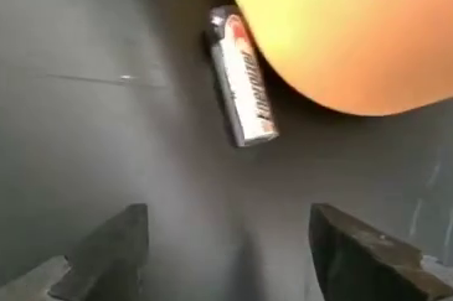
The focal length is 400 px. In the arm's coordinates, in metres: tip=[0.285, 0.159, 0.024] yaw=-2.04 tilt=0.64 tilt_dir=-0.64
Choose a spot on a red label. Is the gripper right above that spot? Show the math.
Red label: pixel (241, 76)
Where the gripper would land: (206, 229)
Offset right in the picture ≈ 0.010 m
Offset up in the picture ≈ 0.051 m
Picture right, in the arm's axes = (cos(yaw), sin(yaw)) = (cos(-2.04), sin(-2.04)) = (-0.452, -0.892)
Picture up, in the arm's axes = (-sin(yaw), cos(yaw)) = (0.892, -0.452)
Move = offset right × picture right + offset up × picture up = 0.010 × (-0.452, -0.892) + 0.051 × (0.892, -0.452) = (0.041, -0.032) m
Goal = tip + move = (0.285, 0.159) + (0.041, -0.032) = (0.326, 0.127) m
Length of the move = √(0.041² + (-0.032)²) = 0.052 m
Lined up (within 0.02 m)? 0.052 ≥ 0.02, so no
